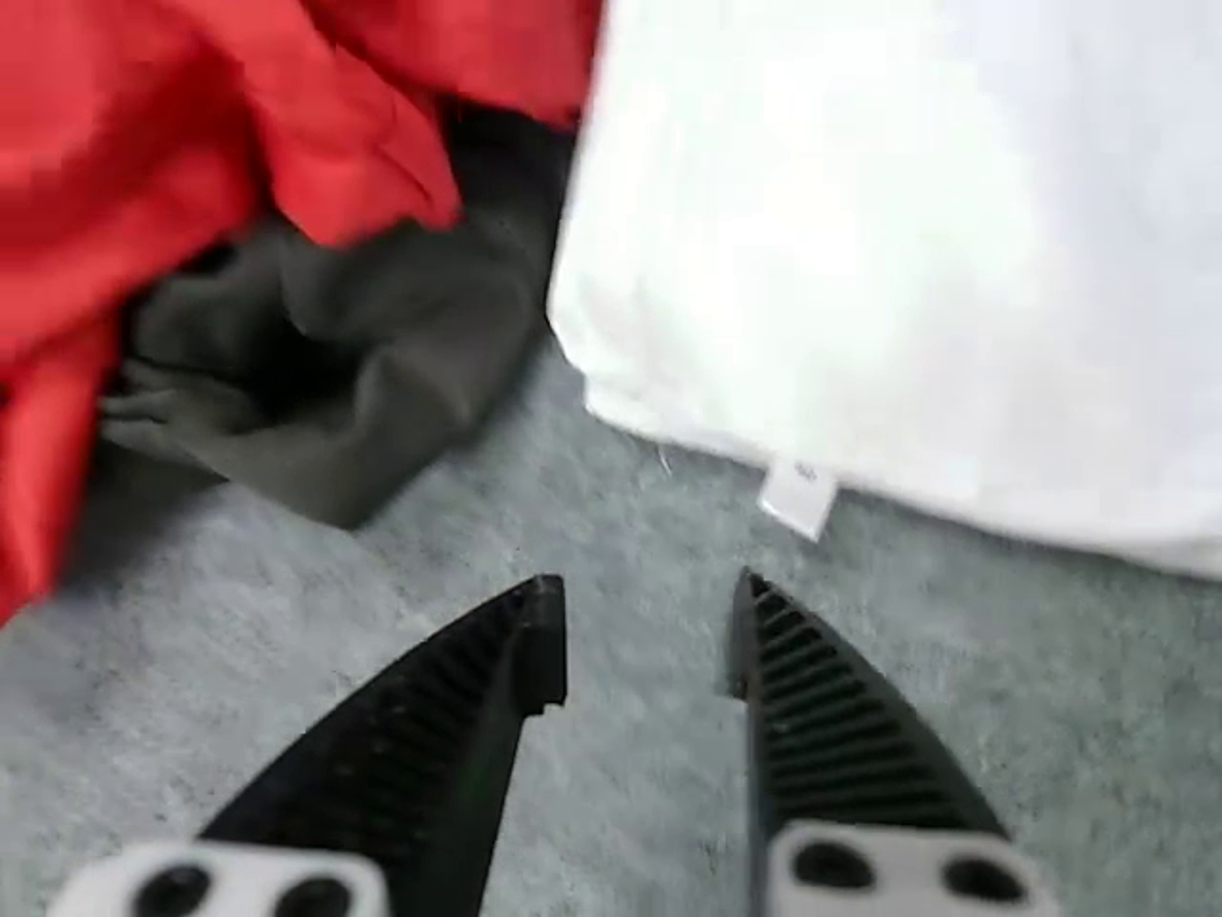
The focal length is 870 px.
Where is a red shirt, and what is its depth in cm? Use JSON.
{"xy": [251, 134], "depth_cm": 16.1}
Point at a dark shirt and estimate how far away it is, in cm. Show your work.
Location: (327, 365)
Endpoints: (168, 457), (556, 228)
Span in the image = √((556 - 168)² + (457 - 228)²) = 451 px
True span ≈ 9.7 cm
Distance from the camera = focal length × true span / span in the image = 870 × 9.7 / 451 = 18.7 cm
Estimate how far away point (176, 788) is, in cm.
22.7
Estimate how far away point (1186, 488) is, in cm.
20.9
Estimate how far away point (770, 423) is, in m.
0.211
